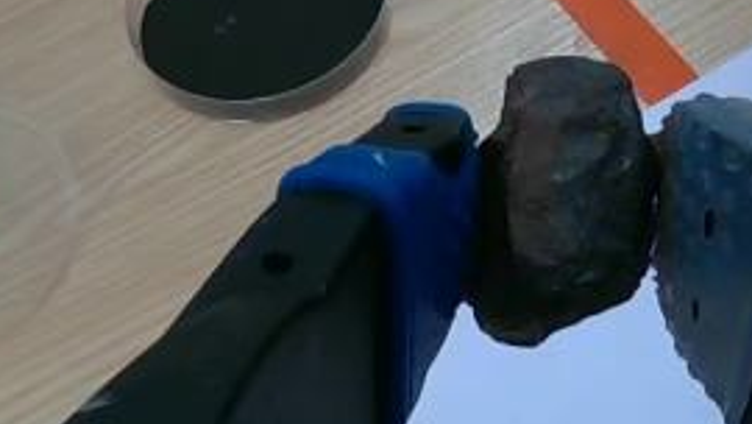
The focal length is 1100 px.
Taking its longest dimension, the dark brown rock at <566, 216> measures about 3.5cm.
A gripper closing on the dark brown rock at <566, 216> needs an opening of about 2.3cm.
